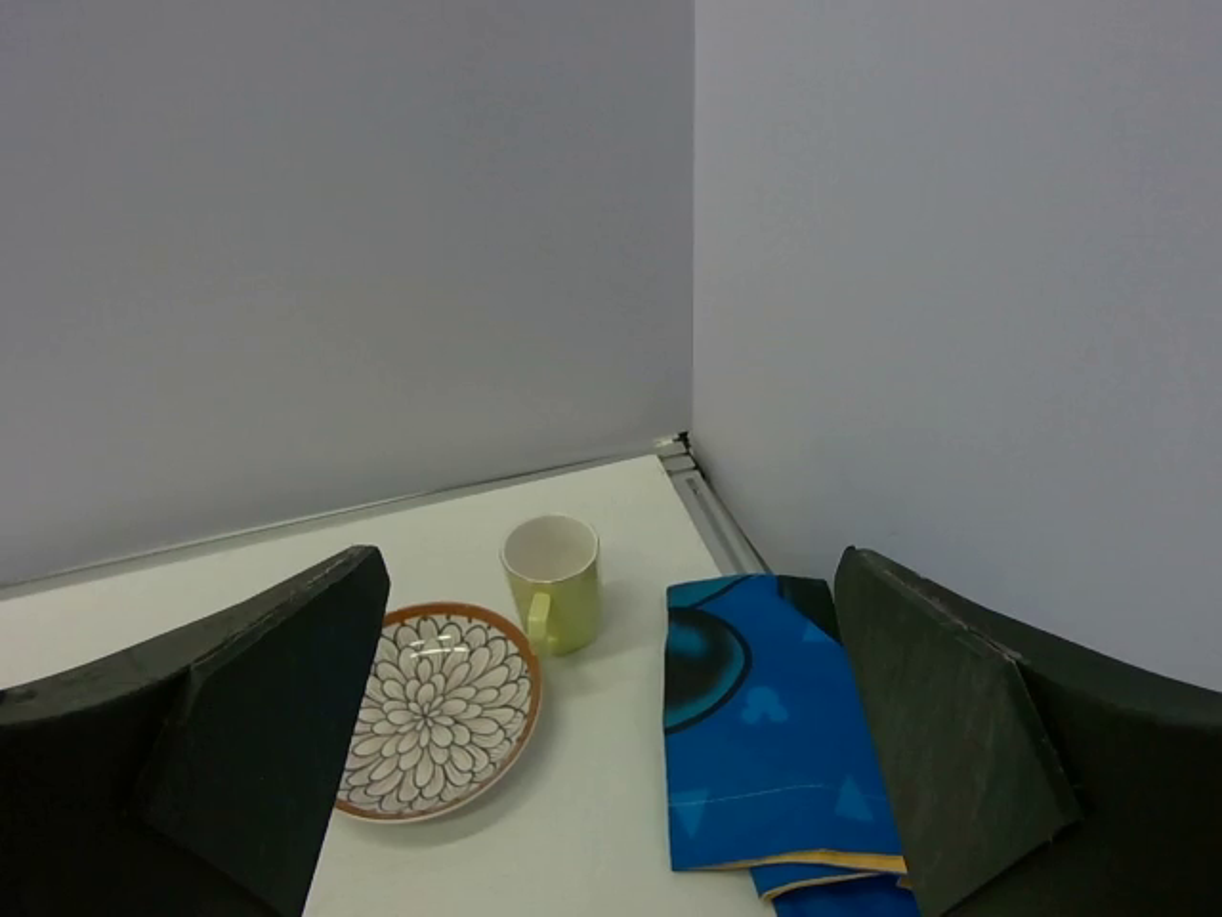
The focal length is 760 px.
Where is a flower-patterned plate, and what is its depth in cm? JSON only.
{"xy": [447, 715], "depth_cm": 63.2}
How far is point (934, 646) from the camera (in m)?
0.100
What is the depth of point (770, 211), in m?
0.610
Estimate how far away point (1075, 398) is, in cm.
36.1
